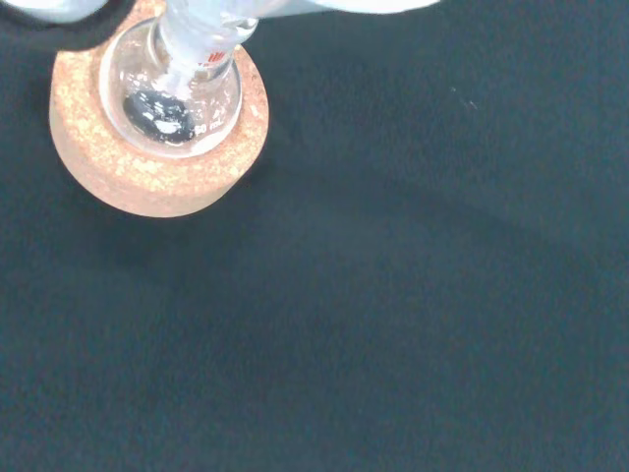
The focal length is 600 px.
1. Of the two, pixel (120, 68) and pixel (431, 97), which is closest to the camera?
pixel (120, 68)
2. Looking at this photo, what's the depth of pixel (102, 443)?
approximately 21.2 cm
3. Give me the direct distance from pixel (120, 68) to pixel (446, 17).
approximately 20.1 cm
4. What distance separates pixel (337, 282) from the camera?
approximately 26.7 cm
